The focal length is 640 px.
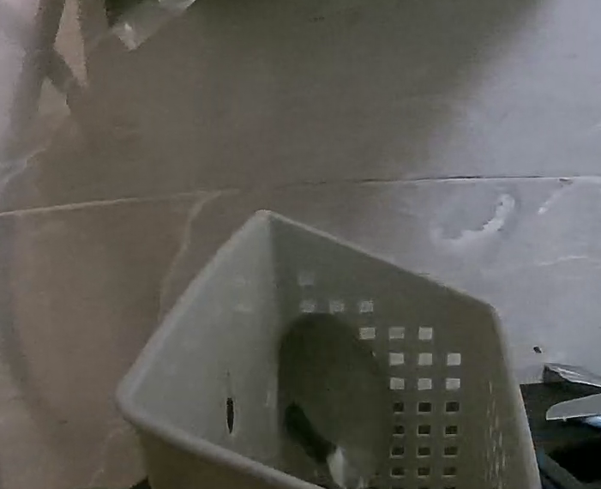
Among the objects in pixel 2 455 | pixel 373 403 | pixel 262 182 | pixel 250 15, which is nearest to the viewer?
pixel 373 403

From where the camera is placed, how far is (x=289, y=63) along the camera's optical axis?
1.135 feet

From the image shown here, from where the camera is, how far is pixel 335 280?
0.201 metres

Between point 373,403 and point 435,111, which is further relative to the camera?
point 435,111

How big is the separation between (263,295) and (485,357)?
6.9 cm

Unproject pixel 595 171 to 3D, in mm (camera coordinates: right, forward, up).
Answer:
(173, 350, 46)

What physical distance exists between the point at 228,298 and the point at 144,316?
0.821 feet

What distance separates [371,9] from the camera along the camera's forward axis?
0.333m

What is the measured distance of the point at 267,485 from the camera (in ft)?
0.332

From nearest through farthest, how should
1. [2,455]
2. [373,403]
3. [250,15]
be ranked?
[373,403], [250,15], [2,455]

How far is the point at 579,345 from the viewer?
38.7 centimetres

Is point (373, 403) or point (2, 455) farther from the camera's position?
point (2, 455)

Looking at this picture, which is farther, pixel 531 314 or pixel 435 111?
pixel 531 314

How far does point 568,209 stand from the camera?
35.9 cm

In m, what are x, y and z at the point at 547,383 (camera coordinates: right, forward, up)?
(0.162, 0.393, -0.090)

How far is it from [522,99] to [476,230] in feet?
0.269

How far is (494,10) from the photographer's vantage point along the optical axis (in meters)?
0.327

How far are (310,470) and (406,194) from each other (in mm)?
206

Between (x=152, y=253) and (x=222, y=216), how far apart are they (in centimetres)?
5.1

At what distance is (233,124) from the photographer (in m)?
0.359

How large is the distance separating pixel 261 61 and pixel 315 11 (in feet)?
0.133

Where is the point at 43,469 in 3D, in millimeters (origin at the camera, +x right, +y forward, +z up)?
(-206, 455, -171)

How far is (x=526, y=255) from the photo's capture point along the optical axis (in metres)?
0.371
